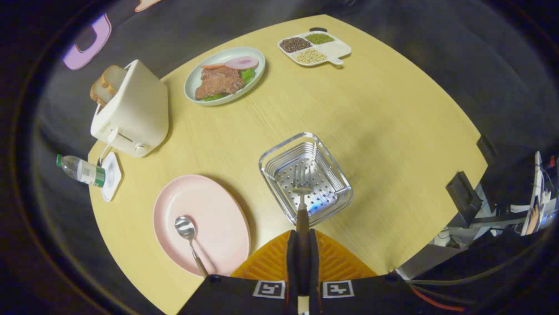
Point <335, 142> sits 30.3 cm from the camera.
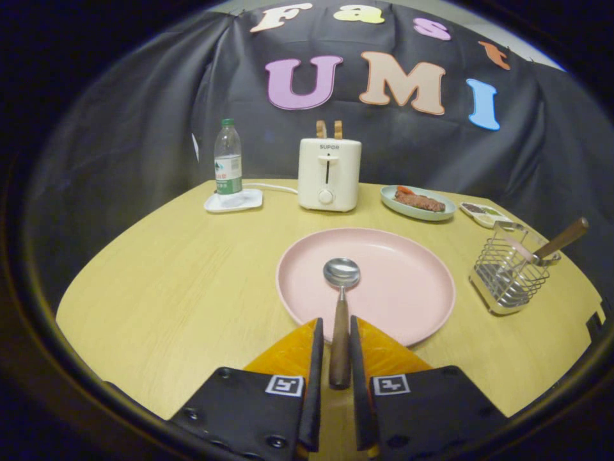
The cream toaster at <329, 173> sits 38.1 cm from the camera.
